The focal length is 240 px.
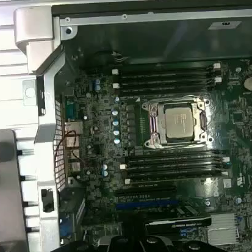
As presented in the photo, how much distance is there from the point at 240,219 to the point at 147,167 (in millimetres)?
160

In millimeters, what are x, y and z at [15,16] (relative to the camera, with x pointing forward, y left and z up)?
(213, 99, 98)

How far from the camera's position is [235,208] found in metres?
0.360

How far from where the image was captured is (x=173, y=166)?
35.6 centimetres

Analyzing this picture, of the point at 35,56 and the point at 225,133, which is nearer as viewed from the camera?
the point at 35,56

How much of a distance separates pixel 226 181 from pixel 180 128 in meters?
0.106

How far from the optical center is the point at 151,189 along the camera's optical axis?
353mm

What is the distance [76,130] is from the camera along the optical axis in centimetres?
32.4

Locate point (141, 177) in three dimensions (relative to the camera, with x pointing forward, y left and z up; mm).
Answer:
(352, -22, -76)

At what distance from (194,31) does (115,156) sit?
195 mm

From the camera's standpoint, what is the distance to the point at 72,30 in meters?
0.213

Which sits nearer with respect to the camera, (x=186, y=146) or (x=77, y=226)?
(x=77, y=226)

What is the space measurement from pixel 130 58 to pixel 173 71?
0.222 feet

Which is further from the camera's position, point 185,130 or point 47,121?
point 185,130

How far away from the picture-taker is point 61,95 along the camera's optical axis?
1.054ft

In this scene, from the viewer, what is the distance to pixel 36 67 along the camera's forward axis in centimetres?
20.9

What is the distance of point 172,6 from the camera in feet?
0.714
